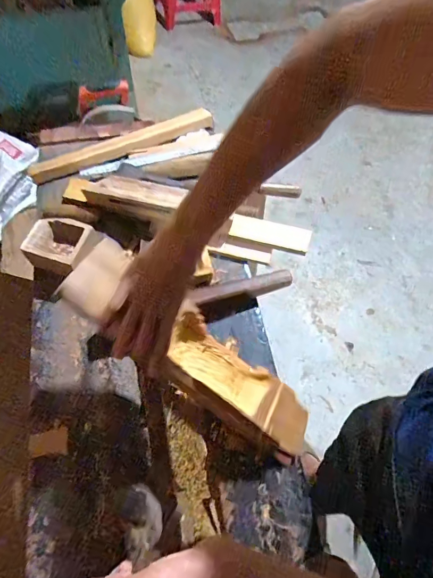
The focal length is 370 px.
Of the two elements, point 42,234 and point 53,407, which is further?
point 42,234

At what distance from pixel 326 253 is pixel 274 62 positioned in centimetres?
129.2

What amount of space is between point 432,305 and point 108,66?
5.118ft

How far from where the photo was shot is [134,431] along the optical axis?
1.880 feet

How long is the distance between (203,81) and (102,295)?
1.88 m

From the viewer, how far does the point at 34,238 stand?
632mm

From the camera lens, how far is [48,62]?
135.6cm

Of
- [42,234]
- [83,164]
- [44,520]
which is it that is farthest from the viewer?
[83,164]

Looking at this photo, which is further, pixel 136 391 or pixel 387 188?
pixel 387 188

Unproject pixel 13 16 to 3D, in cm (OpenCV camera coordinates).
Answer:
(-68.7, -91.8, 123.8)

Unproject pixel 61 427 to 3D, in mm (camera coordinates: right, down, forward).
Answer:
(-231, 207, 549)

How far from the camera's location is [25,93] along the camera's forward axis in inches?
57.33

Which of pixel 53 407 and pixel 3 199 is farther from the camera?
pixel 3 199

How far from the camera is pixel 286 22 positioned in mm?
2256

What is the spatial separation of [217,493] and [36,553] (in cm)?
25.1

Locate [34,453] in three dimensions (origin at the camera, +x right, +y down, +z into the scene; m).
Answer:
(-0.261, 0.236, 0.525)

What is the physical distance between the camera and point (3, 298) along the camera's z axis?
3.359ft

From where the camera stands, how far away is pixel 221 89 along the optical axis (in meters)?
1.95

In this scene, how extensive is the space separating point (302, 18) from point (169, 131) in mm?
2057

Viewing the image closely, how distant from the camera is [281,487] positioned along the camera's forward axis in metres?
0.53

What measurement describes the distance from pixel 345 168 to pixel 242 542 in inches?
55.15

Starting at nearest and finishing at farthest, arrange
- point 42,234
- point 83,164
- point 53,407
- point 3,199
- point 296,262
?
point 53,407, point 42,234, point 83,164, point 3,199, point 296,262

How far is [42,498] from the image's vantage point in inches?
20.19
